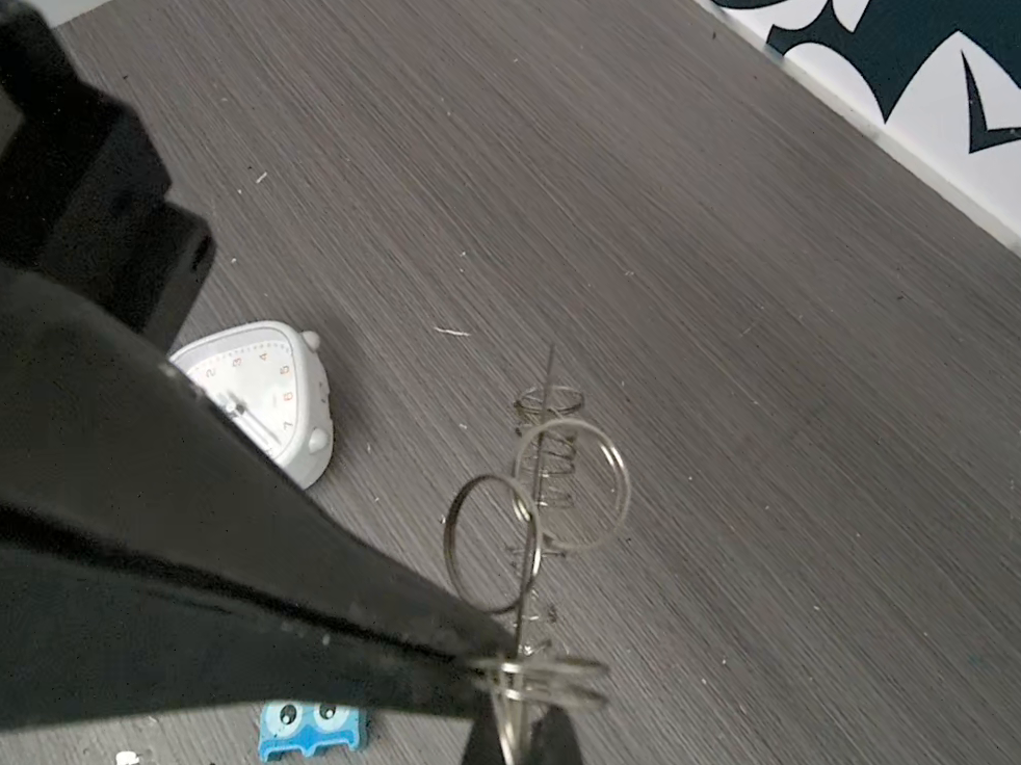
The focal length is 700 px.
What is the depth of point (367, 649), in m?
0.093
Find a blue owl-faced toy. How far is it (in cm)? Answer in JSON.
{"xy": [304, 728], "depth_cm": 33.3}
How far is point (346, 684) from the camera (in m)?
0.091
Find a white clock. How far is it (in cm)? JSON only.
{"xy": [255, 364], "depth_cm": 39.6}
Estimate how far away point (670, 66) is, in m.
0.551
